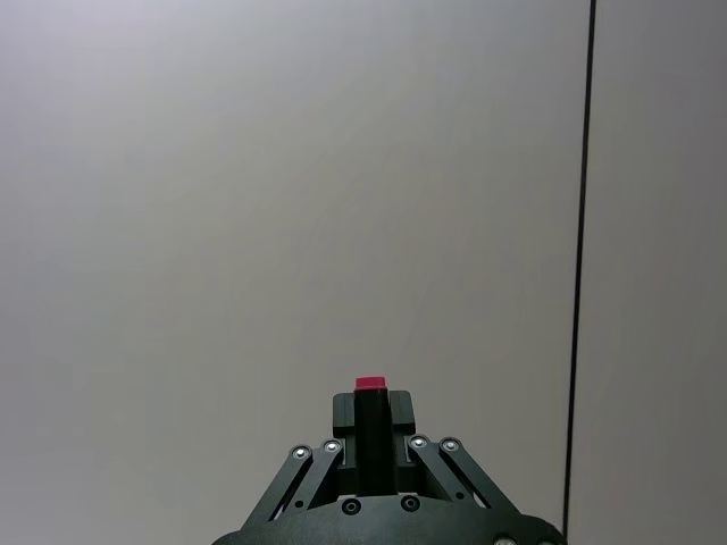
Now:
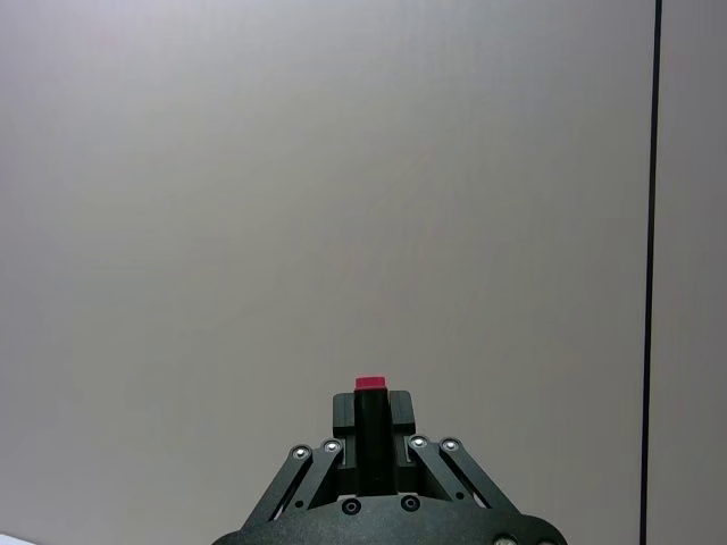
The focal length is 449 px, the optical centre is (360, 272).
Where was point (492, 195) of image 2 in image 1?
[434, 219]
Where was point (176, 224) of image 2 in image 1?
[130, 239]
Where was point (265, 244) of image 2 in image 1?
[217, 261]
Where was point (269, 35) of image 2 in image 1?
[217, 48]
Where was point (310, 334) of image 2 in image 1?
[263, 349]
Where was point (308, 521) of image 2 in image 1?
on the gripper
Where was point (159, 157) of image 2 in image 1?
[110, 170]
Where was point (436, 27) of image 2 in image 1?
[381, 48]
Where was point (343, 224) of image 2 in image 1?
[293, 243]
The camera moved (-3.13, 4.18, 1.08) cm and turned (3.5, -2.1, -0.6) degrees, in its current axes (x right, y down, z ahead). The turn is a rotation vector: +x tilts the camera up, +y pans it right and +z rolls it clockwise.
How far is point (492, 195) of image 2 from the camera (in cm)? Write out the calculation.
In image 1: (434, 219)
Lens distortion: small
With the camera's turn undone = (434, 219) rotated by (-3.5, 2.1, 0.6) degrees = (451, 247)
Parallax in y = 247 − 195 = 52 px
Pixels from centre = 247 − 272 = -25 px
Depth = (focal length × move down − pixels from centre × move ahead) / parallax = (449 × 4.18 − (-25) × 1.08) / 52 = (1876.82 − (-27)) / 52 = 1903.82 / 52 = 36.6 cm
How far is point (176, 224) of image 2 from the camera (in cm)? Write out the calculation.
In image 1: (130, 239)
Lens distortion: small
With the camera's turn undone = (130, 239) rotated by (-3.5, 2.1, 0.6) degrees = (151, 265)
Parallax in y = 265 − 224 = 41 px
Pixels from centre = 265 − 272 = -7 px
Depth = (focal length × move down − pixels from centre × move ahead) / parallax = (449 × 4.18 − (-7) × 1.08) / 41 = (1876.82 − (-7.56)) / 41 = 1884.38 / 41 = 46.0 cm
